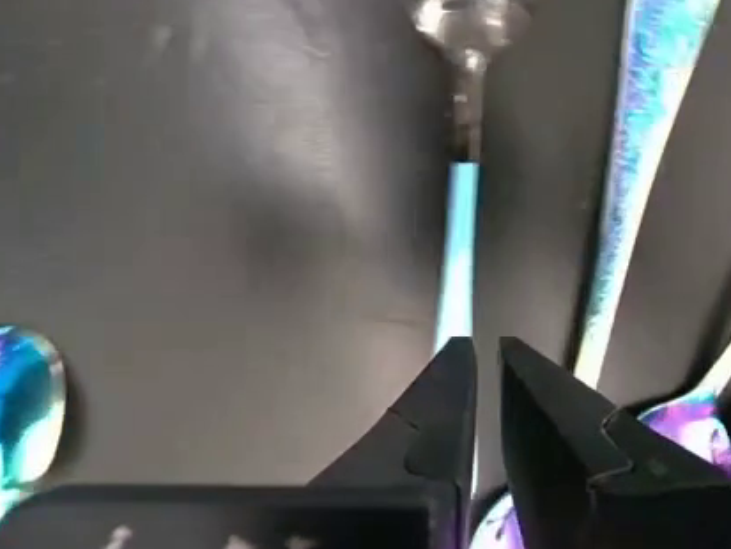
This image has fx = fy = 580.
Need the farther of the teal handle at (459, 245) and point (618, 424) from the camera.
teal handle at (459, 245)

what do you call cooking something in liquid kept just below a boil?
simmering

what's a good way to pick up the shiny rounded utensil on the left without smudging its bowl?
gently, by its handle

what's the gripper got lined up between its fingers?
a thin, light blue handle

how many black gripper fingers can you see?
there are two black gripper fingers in view.

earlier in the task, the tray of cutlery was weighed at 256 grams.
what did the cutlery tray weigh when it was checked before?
it weighed 256 grams.

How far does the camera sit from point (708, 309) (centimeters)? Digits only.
14.9

